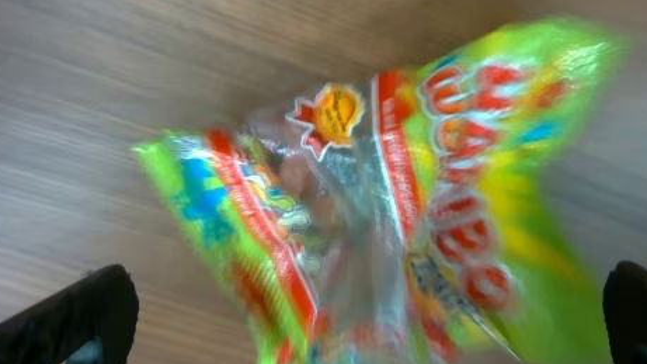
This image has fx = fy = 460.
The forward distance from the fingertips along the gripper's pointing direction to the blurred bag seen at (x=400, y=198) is 7 cm.
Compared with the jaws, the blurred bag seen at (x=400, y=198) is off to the right.
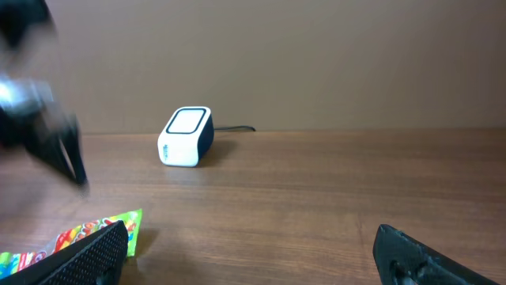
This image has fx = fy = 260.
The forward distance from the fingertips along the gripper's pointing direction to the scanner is 39 cm.
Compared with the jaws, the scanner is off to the left.
